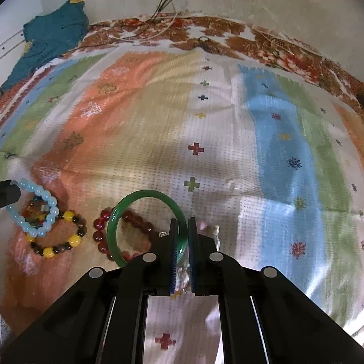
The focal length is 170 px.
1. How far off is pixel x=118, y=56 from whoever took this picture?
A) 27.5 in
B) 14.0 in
B)
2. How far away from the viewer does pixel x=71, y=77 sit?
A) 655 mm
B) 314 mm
B)
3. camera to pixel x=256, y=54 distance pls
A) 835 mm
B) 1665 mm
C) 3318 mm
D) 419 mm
D)
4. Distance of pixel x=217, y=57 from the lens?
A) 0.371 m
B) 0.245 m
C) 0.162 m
A)
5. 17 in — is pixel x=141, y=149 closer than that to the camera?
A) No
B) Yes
B)
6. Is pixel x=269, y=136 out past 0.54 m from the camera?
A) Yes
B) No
B)
